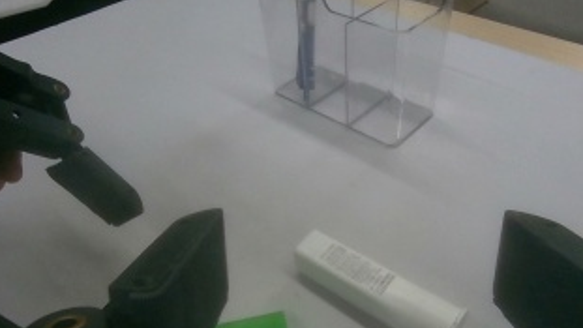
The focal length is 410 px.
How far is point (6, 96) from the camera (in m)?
0.177
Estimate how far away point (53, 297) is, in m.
0.223
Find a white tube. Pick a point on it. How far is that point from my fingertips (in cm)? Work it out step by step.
Where the fingertips would meet: pixel (355, 230), depth ≈ 11.2 cm
White tube: pixel (417, 313), depth ≈ 18.2 cm
Ahead = object depth − fingertip depth = 18.2 − 11.2 = 7.0 cm
Right of the fingertips ≈ 3.3 cm
Down from the fingertips ≈ 4.2 cm
Straight-line distance = √(ahead² + right² + down²) = √(7.0² + 3.3² + 4.2²) = 8.8 cm
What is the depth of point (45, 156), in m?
0.184
